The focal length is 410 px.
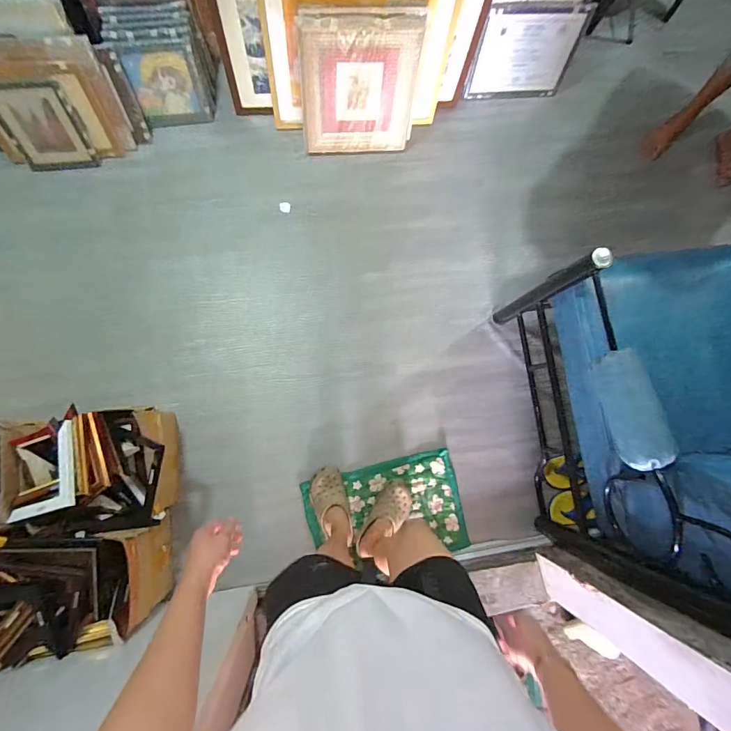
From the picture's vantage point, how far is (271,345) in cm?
137.6

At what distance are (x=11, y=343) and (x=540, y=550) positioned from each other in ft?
6.043

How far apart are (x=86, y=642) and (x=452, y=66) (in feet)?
6.547

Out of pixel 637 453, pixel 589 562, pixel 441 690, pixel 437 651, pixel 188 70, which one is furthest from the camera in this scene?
pixel 188 70

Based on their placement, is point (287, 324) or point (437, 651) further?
point (287, 324)

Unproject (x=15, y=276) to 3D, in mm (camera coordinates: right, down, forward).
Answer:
(-1157, -295, 1365)

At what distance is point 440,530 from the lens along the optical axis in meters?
1.360

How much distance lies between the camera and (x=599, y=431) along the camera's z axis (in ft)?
3.618

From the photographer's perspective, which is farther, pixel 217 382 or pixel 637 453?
pixel 217 382

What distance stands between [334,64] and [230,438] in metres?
1.198

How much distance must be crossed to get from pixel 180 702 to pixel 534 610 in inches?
50.10

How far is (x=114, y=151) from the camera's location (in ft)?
4.628

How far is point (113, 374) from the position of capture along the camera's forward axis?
135.1 cm

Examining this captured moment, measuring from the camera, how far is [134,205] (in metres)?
1.491

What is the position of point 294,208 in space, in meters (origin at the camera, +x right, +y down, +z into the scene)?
(-0.259, -0.571, 1.498)

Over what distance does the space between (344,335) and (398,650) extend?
1.116m

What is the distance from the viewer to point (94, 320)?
1.385 metres

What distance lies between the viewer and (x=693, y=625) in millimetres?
851

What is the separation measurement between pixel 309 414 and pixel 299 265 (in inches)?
20.80

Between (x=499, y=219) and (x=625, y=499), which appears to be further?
(x=499, y=219)

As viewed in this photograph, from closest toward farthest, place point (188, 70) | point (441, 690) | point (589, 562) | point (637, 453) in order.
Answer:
point (441, 690), point (637, 453), point (589, 562), point (188, 70)

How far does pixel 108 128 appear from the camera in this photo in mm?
1354

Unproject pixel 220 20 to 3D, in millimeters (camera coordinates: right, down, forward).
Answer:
(-431, -1024, 1221)
